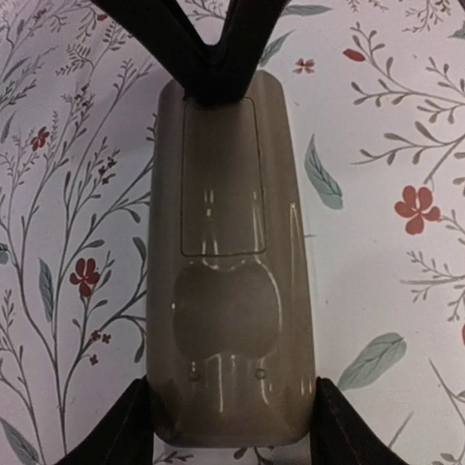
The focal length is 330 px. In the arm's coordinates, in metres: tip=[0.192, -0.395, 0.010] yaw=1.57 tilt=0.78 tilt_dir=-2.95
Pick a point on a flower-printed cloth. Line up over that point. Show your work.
Flower-printed cloth: at (41, 91)
Spot straight below the gripper: (231, 395)
Gap right in the picture ≈ -0.123 m
Gap up in the picture ≈ 0.155 m
Picture right, in the arm's axes = (cos(yaw), sin(yaw)) = (cos(1.57), sin(1.57)) = (0.001, 1.000)
Picture up, in the arm's axes = (-sin(yaw), cos(yaw)) = (-1.000, 0.001)
Move = gap right * picture right + gap up * picture up = -0.123 * (0.001, 1.000) + 0.155 * (-1.000, 0.001) = (-0.155, -0.123) m
New position = tip + move = (0.192, -0.395) + (-0.155, -0.123) = (0.037, -0.518) m
Length of the move = sqrt((-0.155)^2 + (-0.123)^2) = 0.198 m
Lined up to begin with (within 0.02 m)? 0.198 >= 0.02, so no
